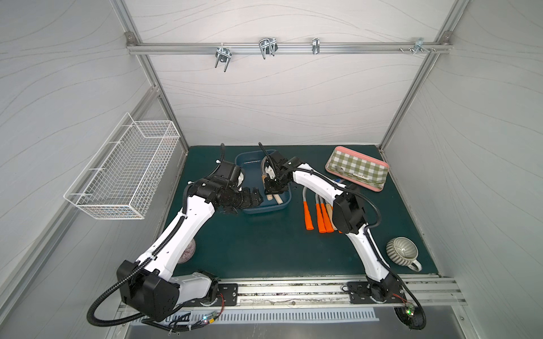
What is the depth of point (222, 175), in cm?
59.2
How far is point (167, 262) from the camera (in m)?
0.410
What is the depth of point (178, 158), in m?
1.212
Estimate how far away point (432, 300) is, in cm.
74.7
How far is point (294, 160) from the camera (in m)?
0.750
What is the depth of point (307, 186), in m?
0.679
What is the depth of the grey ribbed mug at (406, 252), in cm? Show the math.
Endpoints: (400, 264), (411, 239)
Physical size ≈ 10.8 cm
Size in pixels = √((411 − 400)² + (264 − 239)²) = 27 px
Focal length ≈ 210 px
Depth = focal length × physical size ÷ size in pixels = 210 × 10.8 ÷ 27 = 84.0 cm
